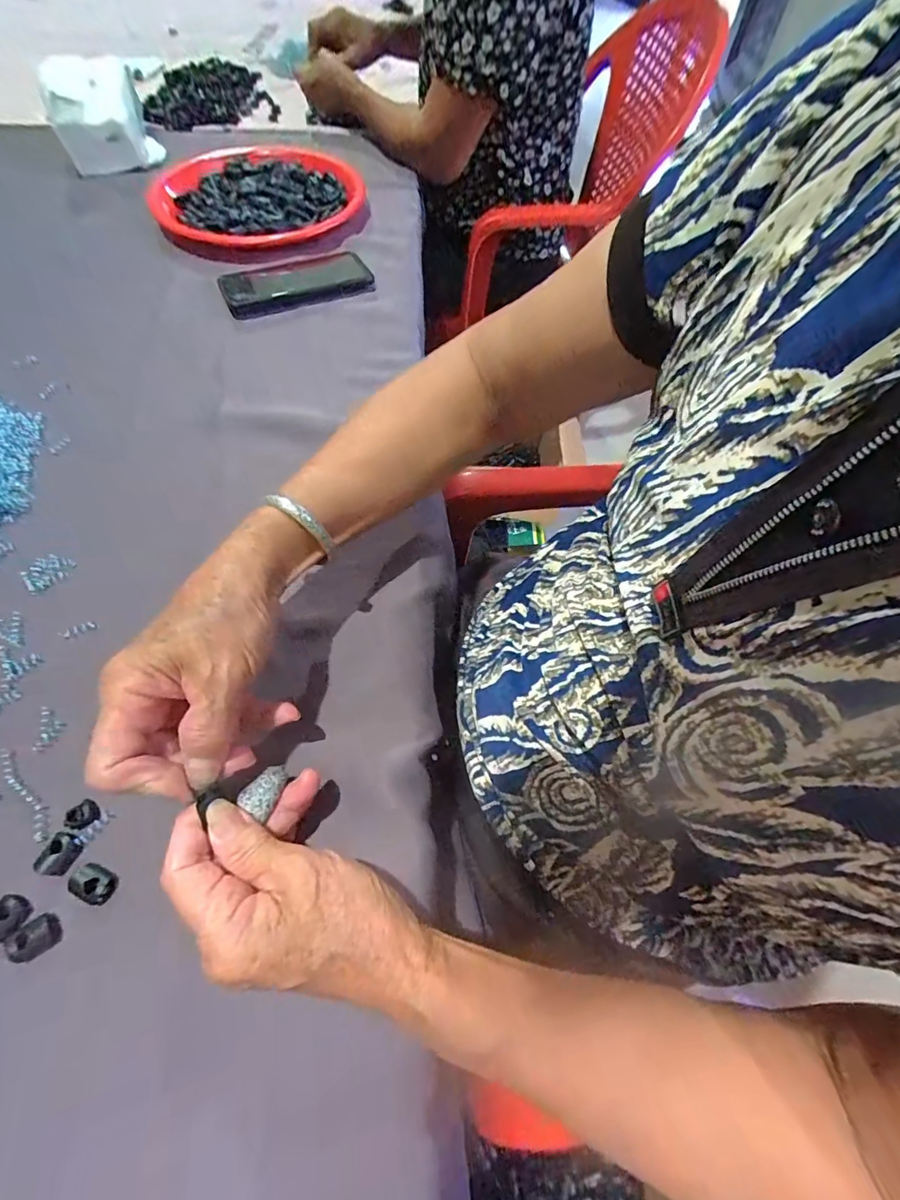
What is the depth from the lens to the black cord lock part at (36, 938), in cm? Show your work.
Opposite edges: (5, 955), (60, 921)
Real span across the line of sight ≈ 3.3 cm
Span in the image = sqrt((60 - 5)^2 + (955 - 921)^2) = 65 px
Focal length ≈ 480 px
Distance = focal length * real span / span in the image = 480 * 3.3 / 65 = 24.4 cm
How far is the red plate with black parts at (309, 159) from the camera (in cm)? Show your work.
Opposite edges: (149, 211), (366, 185)
Real span across the line of sight ≈ 27.1 cm
Span in the image = sqrt((366 - 149)^2 + (211 - 185)^2) = 219 px
Distance = focal length * real span / span in the image = 480 * 27.1 / 219 = 59.4 cm
